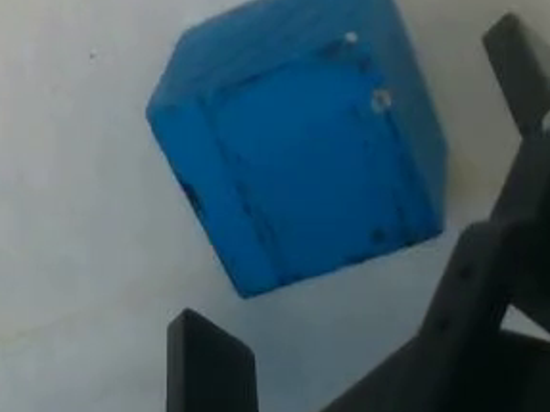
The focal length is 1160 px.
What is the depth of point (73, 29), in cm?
28.5
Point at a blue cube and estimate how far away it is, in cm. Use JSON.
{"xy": [299, 152], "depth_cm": 23.9}
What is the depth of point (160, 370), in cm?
34.4
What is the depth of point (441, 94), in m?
0.279
